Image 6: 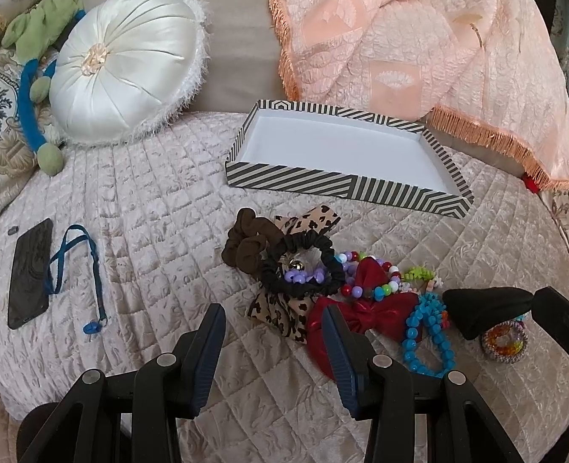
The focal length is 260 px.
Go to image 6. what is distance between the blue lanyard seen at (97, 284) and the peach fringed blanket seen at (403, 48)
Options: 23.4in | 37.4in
23.4in
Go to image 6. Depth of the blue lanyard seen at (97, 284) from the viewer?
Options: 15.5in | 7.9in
7.9in
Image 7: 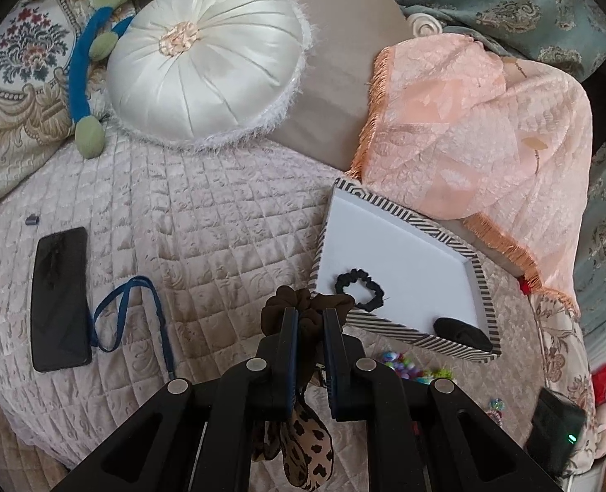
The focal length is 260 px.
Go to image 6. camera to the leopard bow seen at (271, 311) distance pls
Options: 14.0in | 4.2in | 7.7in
7.7in
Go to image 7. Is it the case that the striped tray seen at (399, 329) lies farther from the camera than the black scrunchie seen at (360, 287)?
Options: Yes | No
No
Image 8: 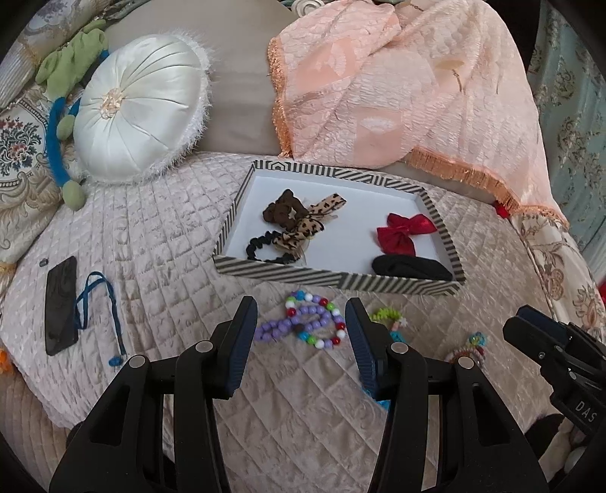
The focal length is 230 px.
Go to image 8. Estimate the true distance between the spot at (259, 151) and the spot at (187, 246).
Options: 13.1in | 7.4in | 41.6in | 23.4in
13.1in
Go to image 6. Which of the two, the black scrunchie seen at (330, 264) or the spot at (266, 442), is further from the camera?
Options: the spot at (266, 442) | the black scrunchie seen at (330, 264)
the black scrunchie seen at (330, 264)
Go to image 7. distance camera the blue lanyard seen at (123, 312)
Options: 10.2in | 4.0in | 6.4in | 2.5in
6.4in
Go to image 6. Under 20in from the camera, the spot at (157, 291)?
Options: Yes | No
Yes
